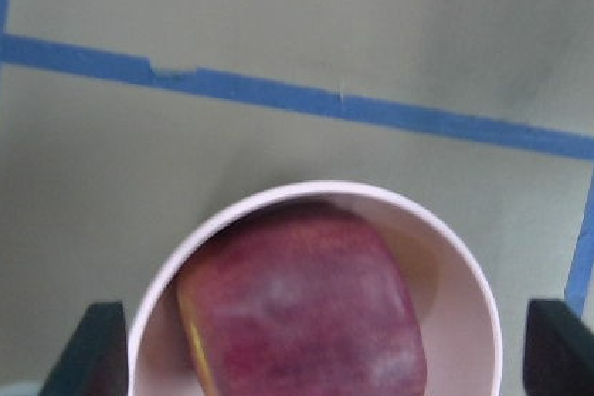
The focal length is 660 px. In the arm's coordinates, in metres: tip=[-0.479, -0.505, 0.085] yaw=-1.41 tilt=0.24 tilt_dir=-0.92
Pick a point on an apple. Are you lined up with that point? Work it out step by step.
Apple: pixel (297, 311)
Where the gripper would land: (292, 287)
Offset right in the image ≈ 0.001 m
Offset up in the image ≈ -0.006 m
Image right, in the arm's axes = (cos(yaw), sin(yaw)) = (cos(-1.41), sin(-1.41)) = (0.160, -0.987)
Image up, in the arm's axes = (-sin(yaw), cos(yaw)) = (0.987, 0.160)
Move = offset right · image right + offset up · image up = 0.001 · (0.160, -0.987) + (-0.006) · (0.987, 0.160) = (-0.006, -0.002) m
New position = tip + move = (-0.479, -0.505) + (-0.006, -0.002) = (-0.485, -0.507) m
Length of the move = √((-0.006)² + (-0.002)²) = 0.006 m
Lined up (within 0.02 m)? 0.006 < 0.02, so yes
